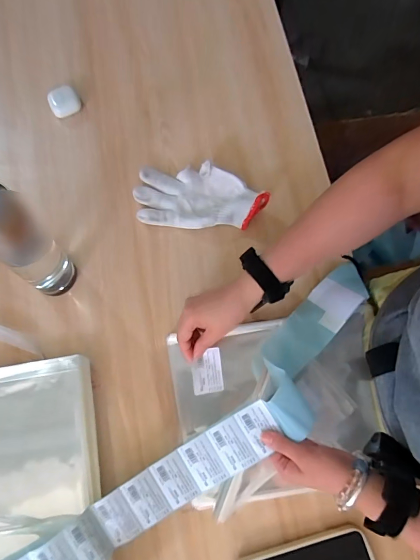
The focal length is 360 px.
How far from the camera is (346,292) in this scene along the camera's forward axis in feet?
1.595

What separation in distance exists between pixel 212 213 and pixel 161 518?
0.413 metres

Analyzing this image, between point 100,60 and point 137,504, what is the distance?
71.6 centimetres

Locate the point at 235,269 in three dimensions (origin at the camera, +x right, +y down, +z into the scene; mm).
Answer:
(36, -10, 538)

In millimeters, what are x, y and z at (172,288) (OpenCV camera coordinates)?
(-58, 16, 526)

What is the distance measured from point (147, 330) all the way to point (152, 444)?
6.14 inches

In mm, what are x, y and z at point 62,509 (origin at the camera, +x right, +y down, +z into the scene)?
(-186, 289, 398)

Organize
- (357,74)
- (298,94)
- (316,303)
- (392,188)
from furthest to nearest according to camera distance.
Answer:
(357,74) → (298,94) → (316,303) → (392,188)

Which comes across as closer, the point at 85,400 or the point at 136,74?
the point at 85,400

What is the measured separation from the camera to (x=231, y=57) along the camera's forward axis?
656mm

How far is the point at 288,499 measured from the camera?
1.377 feet

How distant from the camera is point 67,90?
2.032 ft

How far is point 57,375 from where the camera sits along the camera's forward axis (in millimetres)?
451

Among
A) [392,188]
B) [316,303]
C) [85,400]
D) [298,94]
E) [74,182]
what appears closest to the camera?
[392,188]

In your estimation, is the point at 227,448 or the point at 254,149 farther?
the point at 254,149

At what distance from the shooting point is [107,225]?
0.547 metres

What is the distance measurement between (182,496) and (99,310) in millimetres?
275

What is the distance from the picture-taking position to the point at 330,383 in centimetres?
47.2

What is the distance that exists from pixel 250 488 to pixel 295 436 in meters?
0.103

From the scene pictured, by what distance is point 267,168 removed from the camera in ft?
1.901

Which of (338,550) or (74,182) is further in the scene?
(74,182)

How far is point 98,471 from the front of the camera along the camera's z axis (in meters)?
0.413

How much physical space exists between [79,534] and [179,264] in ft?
1.230
